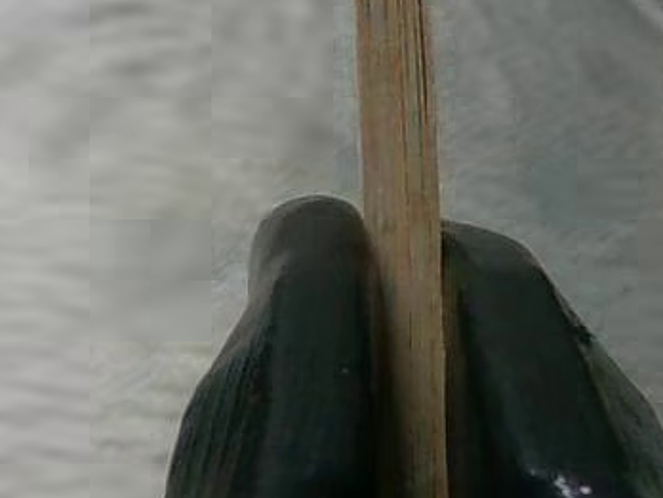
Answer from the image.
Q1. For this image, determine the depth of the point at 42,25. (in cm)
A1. 55.7

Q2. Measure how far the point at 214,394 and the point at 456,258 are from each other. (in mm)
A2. 27

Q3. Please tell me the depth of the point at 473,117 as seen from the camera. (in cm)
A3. 52.4

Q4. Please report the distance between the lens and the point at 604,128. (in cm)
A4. 53.7

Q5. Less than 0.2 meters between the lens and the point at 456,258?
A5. yes

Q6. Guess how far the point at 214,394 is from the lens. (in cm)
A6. 6.6

